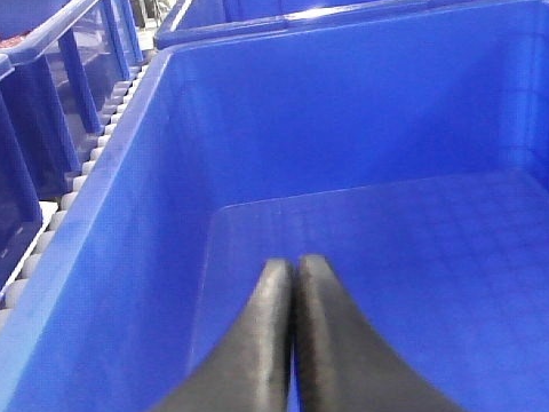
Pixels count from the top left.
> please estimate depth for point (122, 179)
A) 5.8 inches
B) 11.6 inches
B
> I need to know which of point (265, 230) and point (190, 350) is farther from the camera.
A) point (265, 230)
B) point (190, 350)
A
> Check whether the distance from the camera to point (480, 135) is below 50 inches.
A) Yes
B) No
A
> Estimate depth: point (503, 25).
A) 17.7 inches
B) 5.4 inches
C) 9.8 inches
A
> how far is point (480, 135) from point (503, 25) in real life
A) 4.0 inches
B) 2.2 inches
A
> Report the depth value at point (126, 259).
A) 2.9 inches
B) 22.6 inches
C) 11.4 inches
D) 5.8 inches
C
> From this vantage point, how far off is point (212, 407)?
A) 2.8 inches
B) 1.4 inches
A
